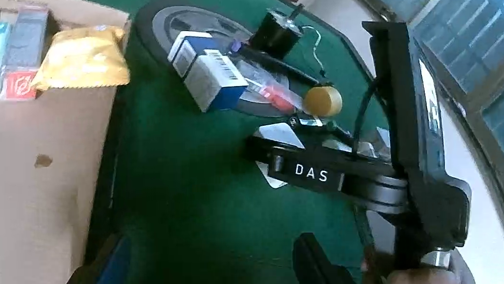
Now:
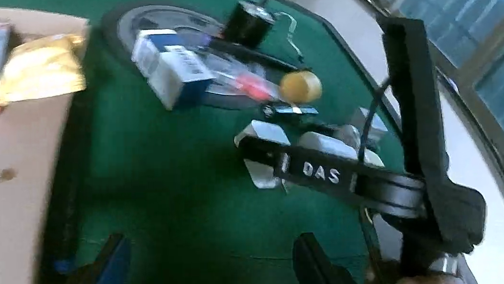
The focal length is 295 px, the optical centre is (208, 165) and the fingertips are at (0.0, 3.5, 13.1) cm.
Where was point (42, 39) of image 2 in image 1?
[83, 28]
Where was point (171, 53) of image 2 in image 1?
[208, 56]
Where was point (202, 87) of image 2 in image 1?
[237, 93]
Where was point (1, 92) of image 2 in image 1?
[43, 77]
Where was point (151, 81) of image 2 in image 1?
[188, 82]
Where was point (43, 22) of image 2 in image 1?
[82, 11]
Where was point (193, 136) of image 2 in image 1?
[225, 139]
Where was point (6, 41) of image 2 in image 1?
[45, 26]
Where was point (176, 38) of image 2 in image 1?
[212, 42]
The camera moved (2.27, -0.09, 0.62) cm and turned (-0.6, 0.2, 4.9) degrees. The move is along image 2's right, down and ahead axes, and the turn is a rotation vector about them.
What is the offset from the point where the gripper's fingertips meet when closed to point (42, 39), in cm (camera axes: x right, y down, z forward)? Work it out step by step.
Same point in image 1: (83, 28)
Lens distortion: too large to triangulate
Depth by eye ≈ 17.3 cm
Right of the camera ≈ -11.9 cm
Down from the camera ≈ -9.1 cm
From the fingertips = (right, down, depth) - fingertips = (-11.9, -9.1, 17.3) - (0.0, 3.5, 13.1) = (-11.9, -12.6, 4.2) cm
Would the fingertips close on that exact spot? no
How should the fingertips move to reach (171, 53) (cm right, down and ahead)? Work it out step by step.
Same point in image 1: (208, 56)
Lens distortion: too large to triangulate
Depth by eye ≈ 23.8 cm
Right of the camera ≈ -3.2 cm
Down from the camera ≈ -9.6 cm
From the fingertips = (right, down, depth) - fingertips = (-3.2, -9.6, 23.8) - (0.0, 3.5, 13.1) = (-3.2, -13.1, 10.7) cm
Would the fingertips close on that exact spot? no
